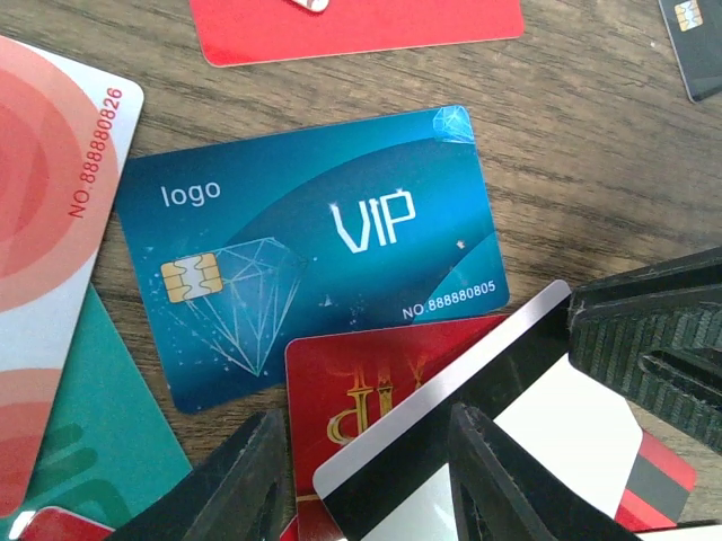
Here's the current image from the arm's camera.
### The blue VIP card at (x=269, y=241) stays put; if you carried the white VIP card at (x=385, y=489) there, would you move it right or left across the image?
left

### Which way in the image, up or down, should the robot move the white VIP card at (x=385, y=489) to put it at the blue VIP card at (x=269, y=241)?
up

